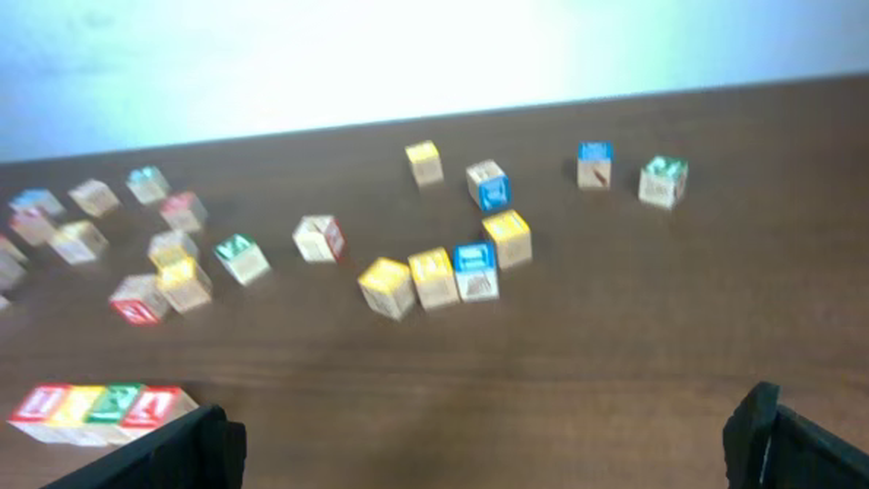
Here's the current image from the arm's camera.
**Robot, how far forward along the gripper's axis is the block @ (384,282) from your fingertips? I need it in m.**
about 0.254 m

**The distance from the gripper fingertips to the blue-faced cube @ (475,256) is what? I need it in m.**
about 0.278 m

**Is the block @ (384,282) sitting left or right of the fingertips?**
left

